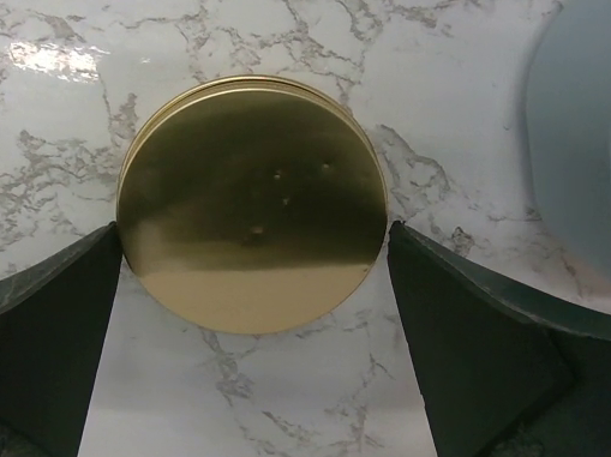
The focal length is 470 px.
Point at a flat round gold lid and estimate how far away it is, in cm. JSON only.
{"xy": [252, 190], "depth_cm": 13.5}
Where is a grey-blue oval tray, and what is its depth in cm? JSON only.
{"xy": [574, 130], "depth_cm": 11.7}
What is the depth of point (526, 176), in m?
0.16
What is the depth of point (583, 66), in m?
0.11
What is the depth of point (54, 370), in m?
0.10
